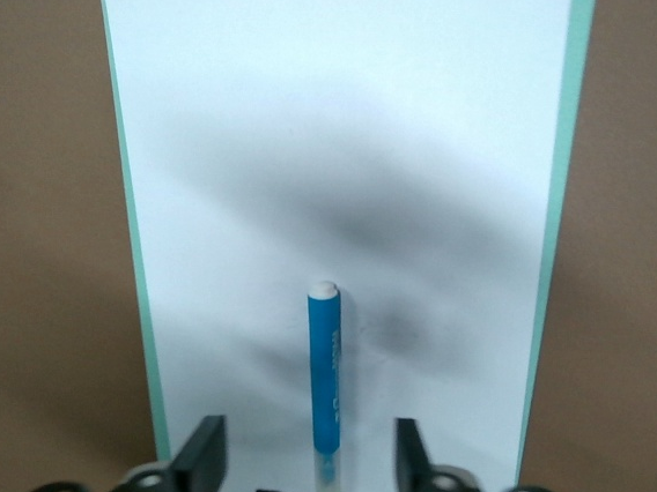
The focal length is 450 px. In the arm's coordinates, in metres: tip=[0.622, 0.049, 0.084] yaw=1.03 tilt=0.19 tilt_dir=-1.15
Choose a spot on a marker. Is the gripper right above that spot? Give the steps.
Marker: at (325, 369)
Going straight down, the gripper lands at: (335, 354)
Gap right in the image ≈ -0.006 m
Gap up in the image ≈ -0.008 m
Image right, in the arm's axes = (cos(yaw), sin(yaw)) = (cos(1.03), sin(1.03)) = (0.515, 0.857)
Image up, in the arm's axes = (-sin(yaw), cos(yaw)) = (-0.857, 0.515)
Move = gap right * image right + gap up * image up = -0.006 * (0.515, 0.857) + (-0.008) * (-0.857, 0.515) = (0.004, -0.009) m
New position = tip + move = (0.622, 0.049) + (0.004, -0.009) = (0.626, 0.040) m
Distance to move = sqrt(0.004^2 + (-0.009)^2) = 0.010 m
Lined up (within 0.02 m)? 0.010 < 0.02, so yes
